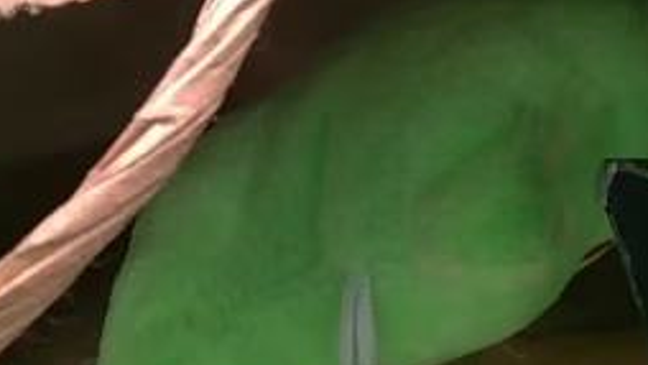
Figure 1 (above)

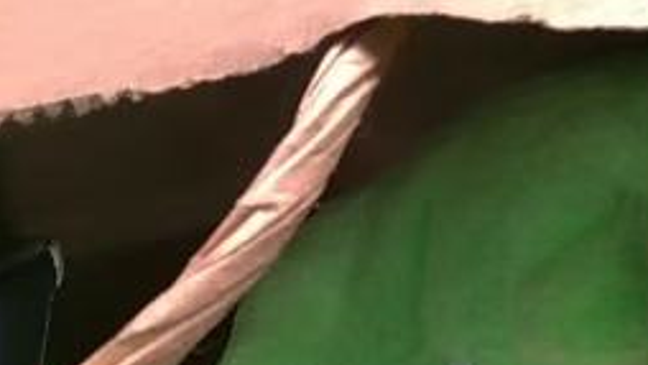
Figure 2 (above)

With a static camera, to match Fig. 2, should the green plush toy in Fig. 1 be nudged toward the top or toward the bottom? Toward the bottom
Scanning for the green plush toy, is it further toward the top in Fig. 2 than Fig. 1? No
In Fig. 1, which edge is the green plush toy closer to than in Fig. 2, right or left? Left
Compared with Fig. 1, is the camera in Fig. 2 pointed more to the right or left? Left
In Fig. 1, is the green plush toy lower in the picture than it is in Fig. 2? No
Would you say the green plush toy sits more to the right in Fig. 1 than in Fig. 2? No
